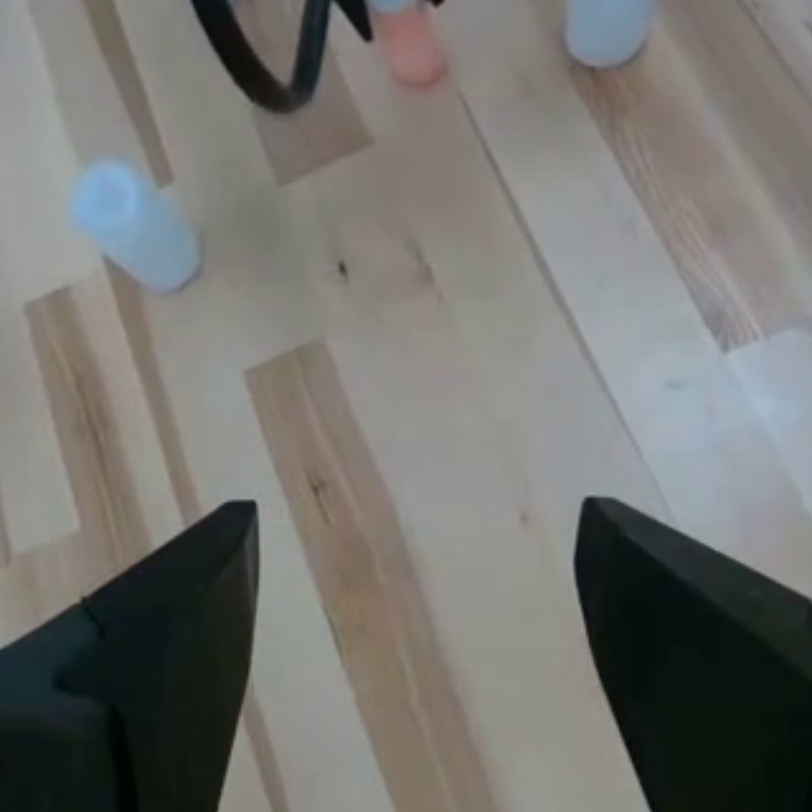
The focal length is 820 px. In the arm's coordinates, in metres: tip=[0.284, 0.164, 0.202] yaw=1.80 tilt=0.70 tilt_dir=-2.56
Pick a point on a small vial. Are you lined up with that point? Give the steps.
Small vial: pixel (404, 34)
Where the gripper would land if lowered straight down: (529, 602)
Gap right in the image ≈ -0.032 m
Gap up in the image ≈ 0.222 m
Image right, in the arm's axes = (cos(yaw), sin(yaw)) = (cos(1.80), sin(1.80)) = (-0.227, 0.974)
Image up, in the arm's axes = (-sin(yaw), cos(yaw)) = (-0.974, -0.227)
Move = gap right × image right + gap up × image up = -0.032 × (-0.227, 0.974) + 0.222 × (-0.974, -0.227) = (-0.209, -0.082) m
Target = tip + move = (0.284, 0.164) + (-0.209, -0.082) = (0.075, 0.082) m
Length of the move = √((-0.209)² + (-0.082)²) = 0.225 m
Lined up (within 0.02 m)? 0.225 ≥ 0.02, so no
